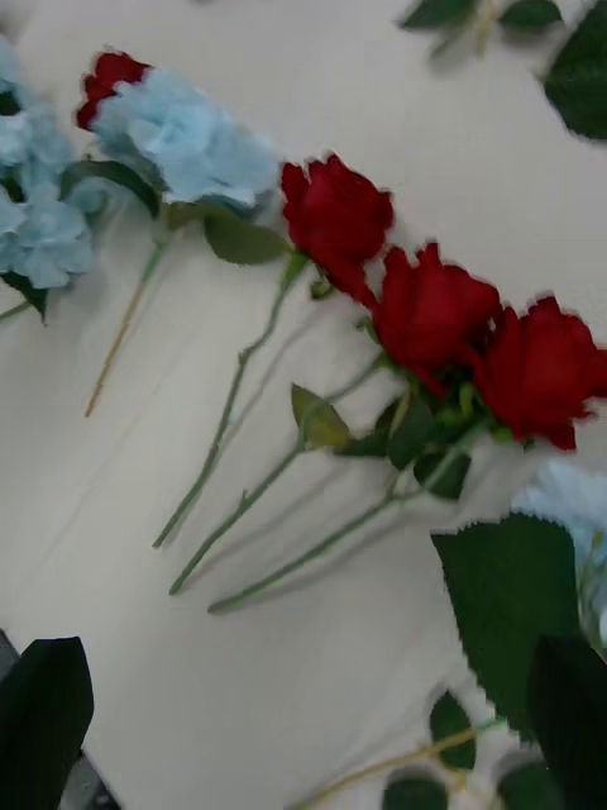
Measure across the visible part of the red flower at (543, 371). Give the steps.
Actual size: about 6.2 cm
Edges: (510, 426), (577, 317)
Apparent size = sqrt((577 - 510)^2 + (426 - 317)^2) = 128 px
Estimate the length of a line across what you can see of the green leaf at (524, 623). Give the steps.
Actual size: about 6.6 cm
Edges: (461, 642), (577, 609)
Apparent size = sqrt((577 - 461)^2 + (642 - 609)^2) = 121 px
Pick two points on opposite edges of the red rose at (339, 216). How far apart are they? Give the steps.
Actual size: about 5.6 cm
Edges: (311, 257), (366, 179)
Apparent size = sqrt((366 - 311)^2 + (257 - 179)^2) = 95 px
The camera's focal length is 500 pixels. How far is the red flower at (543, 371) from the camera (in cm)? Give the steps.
Distance from the camera = focal length * actual size / apparent size = 500 * 6.2 / 128 = 24.2 cm
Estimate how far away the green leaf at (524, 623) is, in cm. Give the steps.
Distance from the camera = focal length * actual size / apparent size = 500 * 6.6 / 121 = 27.3 cm
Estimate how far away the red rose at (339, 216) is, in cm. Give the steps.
Distance from the camera = focal length * actual size / apparent size = 500 * 5.6 / 95 = 29.5 cm
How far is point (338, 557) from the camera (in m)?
0.338
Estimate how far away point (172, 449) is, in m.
0.402
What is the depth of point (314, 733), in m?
0.328
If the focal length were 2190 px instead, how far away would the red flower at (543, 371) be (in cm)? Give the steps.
Distance from the camera = focal length * actual size / apparent size = 2190 * 6.2 / 128 = 106.1 cm
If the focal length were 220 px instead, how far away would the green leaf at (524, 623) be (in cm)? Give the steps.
Distance from the camera = focal length * actual size / apparent size = 220 * 6.6 / 121 = 12.0 cm
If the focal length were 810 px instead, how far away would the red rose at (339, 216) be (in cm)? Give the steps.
Distance from the camera = focal length * actual size / apparent size = 810 * 5.6 / 95 = 47.7 cm
